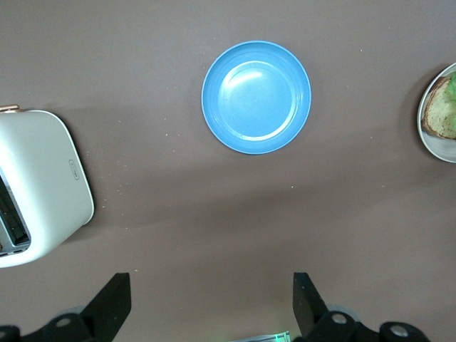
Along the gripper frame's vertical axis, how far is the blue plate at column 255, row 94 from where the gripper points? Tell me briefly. Shift 0.178 meters up.
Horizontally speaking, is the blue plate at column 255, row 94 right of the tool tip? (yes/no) yes
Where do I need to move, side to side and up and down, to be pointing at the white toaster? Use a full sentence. The sideways and vertical offset from the gripper's axis to the white toaster is 0.262 meters to the left and 0.001 meters up.
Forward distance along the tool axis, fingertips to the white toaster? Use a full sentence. To be level with the white toaster, the gripper must still advance 0.242 meters.
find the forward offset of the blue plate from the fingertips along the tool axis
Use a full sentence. Along the tool axis, the blue plate sits beyond the tool tip by 0.360 meters.
